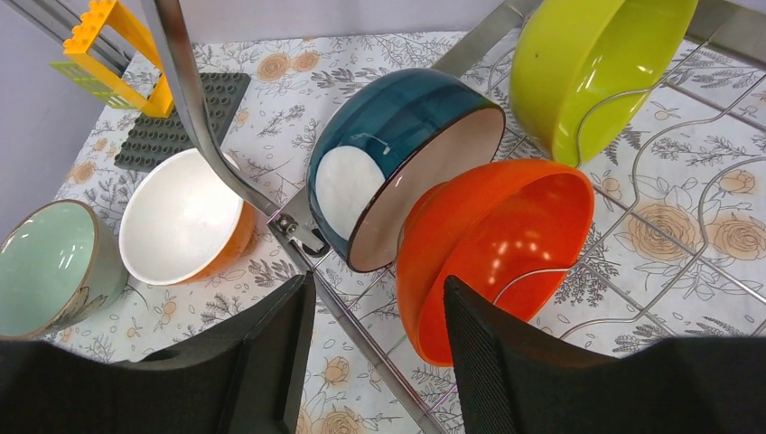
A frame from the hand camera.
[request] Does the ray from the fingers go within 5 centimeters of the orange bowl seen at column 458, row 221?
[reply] Yes
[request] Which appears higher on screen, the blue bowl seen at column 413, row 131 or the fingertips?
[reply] The blue bowl seen at column 413, row 131 is higher in the shot.
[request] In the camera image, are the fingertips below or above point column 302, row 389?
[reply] The fingertips appear above point column 302, row 389 in the camera image.
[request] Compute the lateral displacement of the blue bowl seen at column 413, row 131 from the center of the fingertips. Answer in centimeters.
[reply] Best guess: 1.4 centimeters right.
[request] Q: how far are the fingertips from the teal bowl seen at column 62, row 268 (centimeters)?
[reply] About 36.0 centimeters straight-line.
